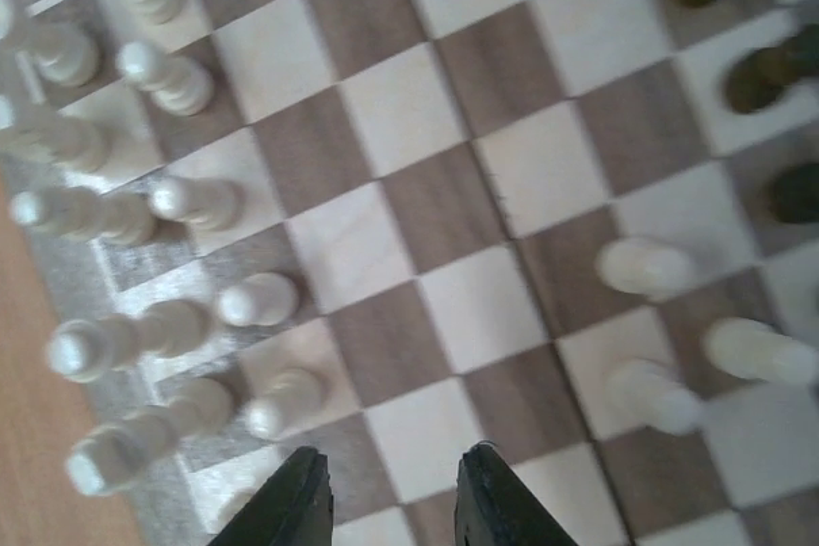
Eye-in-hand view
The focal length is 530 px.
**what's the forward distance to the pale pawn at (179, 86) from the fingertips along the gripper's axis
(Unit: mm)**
86 millimetres

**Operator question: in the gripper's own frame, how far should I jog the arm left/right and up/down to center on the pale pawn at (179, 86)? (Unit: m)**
left by 0.061 metres, up by 0.058 metres

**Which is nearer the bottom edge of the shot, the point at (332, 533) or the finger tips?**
the point at (332, 533)

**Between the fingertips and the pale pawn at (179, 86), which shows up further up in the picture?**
the pale pawn at (179, 86)

